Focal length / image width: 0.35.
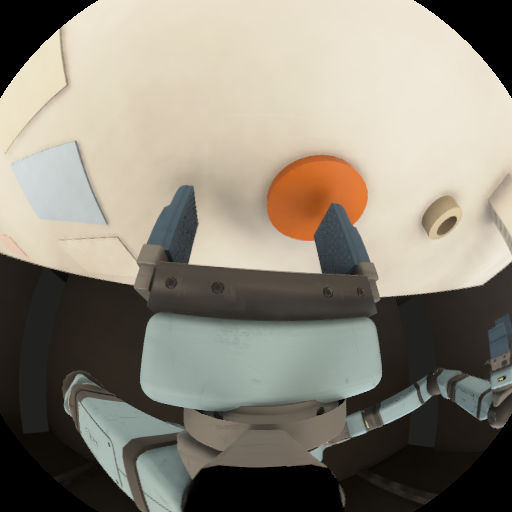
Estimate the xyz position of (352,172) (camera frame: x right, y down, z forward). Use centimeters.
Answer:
(7.1, -6.2, 11.1)

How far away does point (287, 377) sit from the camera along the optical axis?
0.048 meters

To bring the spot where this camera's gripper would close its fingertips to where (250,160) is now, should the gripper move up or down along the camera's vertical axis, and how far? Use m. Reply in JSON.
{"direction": "up", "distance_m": 0.037}

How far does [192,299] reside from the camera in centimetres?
5.9

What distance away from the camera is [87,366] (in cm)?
133.5

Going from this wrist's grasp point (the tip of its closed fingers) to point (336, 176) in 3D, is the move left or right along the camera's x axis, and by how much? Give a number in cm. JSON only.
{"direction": "right", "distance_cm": 5.5}

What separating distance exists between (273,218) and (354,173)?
0.256ft

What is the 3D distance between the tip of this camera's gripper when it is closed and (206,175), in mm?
53

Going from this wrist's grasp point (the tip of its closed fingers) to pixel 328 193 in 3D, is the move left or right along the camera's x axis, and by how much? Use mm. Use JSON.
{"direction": "right", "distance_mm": 53}

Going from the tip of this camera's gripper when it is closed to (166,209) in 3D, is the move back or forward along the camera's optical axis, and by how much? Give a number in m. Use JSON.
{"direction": "back", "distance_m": 0.037}

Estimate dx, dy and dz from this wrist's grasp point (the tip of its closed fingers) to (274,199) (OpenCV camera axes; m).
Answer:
(0.010, -0.013, 0.010)

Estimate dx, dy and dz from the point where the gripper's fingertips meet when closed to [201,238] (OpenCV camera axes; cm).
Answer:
(-6.4, 1.2, 6.5)

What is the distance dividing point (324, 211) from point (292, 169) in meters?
0.051

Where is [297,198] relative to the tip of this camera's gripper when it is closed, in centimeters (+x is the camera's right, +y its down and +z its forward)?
(2.9, -1.4, 0.8)

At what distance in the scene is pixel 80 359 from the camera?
1.344 m

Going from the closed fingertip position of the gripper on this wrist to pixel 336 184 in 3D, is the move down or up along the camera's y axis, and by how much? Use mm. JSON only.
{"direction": "up", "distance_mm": 23}

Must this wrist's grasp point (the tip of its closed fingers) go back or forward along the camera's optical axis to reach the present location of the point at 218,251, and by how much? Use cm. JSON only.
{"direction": "forward", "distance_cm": 8.6}

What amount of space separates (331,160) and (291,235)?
8.4 centimetres

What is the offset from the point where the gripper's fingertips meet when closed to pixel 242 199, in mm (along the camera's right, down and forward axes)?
(-16, -17, 22)

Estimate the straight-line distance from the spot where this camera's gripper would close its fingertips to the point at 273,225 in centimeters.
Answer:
3.7
